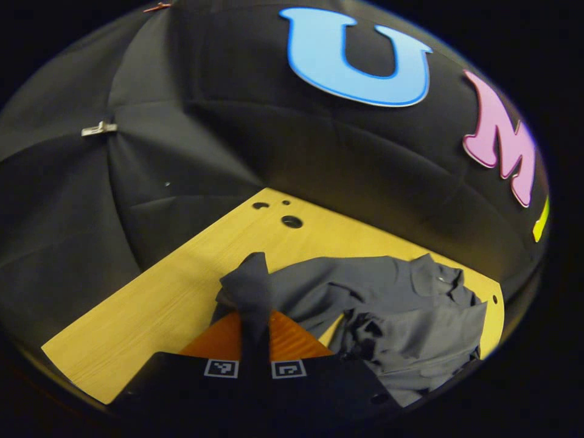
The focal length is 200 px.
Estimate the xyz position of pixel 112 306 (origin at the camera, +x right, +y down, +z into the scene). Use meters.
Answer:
(-0.250, 0.147, 0.162)

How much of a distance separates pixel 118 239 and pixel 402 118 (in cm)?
81.5

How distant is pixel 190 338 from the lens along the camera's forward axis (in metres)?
0.177

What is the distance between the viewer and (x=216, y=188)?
57.1 centimetres

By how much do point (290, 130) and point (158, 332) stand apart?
50.8cm

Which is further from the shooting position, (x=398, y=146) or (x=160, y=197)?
(x=160, y=197)

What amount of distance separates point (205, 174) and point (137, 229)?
0.298m

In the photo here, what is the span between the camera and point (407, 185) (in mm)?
402

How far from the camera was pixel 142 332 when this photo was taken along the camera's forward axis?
0.154 m

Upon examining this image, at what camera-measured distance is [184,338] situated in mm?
174

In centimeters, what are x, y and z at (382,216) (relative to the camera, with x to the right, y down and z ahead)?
(25.3, -0.8, 50.3)

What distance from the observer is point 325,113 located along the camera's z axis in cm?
35.9

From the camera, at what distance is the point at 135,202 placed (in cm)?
44.0

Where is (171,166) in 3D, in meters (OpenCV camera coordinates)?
(-0.347, -0.182, 0.474)

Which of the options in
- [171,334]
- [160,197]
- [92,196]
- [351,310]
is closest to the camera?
[171,334]

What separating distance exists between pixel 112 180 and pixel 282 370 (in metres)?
0.615

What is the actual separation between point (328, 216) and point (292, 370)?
0.500m

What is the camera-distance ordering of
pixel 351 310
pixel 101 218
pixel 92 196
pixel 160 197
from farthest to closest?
pixel 160 197, pixel 101 218, pixel 92 196, pixel 351 310

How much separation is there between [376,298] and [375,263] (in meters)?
0.095

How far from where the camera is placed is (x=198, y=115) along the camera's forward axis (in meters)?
0.432

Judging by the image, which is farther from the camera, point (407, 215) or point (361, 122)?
point (407, 215)

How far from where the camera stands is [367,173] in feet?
1.411

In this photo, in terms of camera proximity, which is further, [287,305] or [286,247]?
[286,247]
